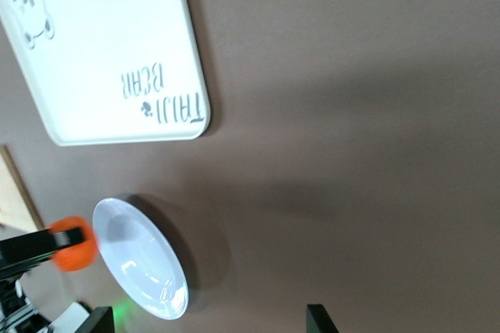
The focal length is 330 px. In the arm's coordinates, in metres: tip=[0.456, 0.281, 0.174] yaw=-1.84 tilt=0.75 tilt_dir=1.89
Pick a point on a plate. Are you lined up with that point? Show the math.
Plate: pixel (142, 261)
Where the gripper would land if it went straight down: (341, 180)
Gap right in the image ≈ -0.305 m
Gap up in the image ≈ -0.239 m
Image right, in the arm's axes = (cos(yaw), sin(yaw)) = (cos(-1.84), sin(-1.84)) = (-0.266, -0.964)
Image up, in the arm's axes = (-sin(yaw), cos(yaw)) = (0.964, -0.266)
Move = gap right * image right + gap up * image up = -0.305 * (-0.266, -0.964) + (-0.239) * (0.964, -0.266) = (-0.149, 0.358) m
Target = tip + move = (0.456, 0.281) + (-0.149, 0.358) = (0.307, 0.639) m
Distance to move = sqrt((-0.149)^2 + 0.358^2) = 0.388 m
Lined up (within 0.02 m)? 0.388 >= 0.02, so no
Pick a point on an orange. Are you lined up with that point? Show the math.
Orange: pixel (75, 250)
Where the gripper would land if it went straight down: (341, 180)
Gap right in the image ≈ -0.327 m
Gap up in the image ≈ -0.167 m
Image right, in the arm's axes = (cos(yaw), sin(yaw)) = (cos(-1.84), sin(-1.84)) = (-0.266, -0.964)
Image up, in the arm's axes = (-sin(yaw), cos(yaw)) = (0.964, -0.266)
Move = gap right * image right + gap up * image up = -0.327 * (-0.266, -0.964) + (-0.167) * (0.964, -0.266) = (-0.074, 0.360) m
Target = tip + move = (0.456, 0.281) + (-0.074, 0.360) = (0.382, 0.641) m
Distance to move = sqrt((-0.074)^2 + 0.360^2) = 0.368 m
Lined up (within 0.02 m)? 0.368 >= 0.02, so no
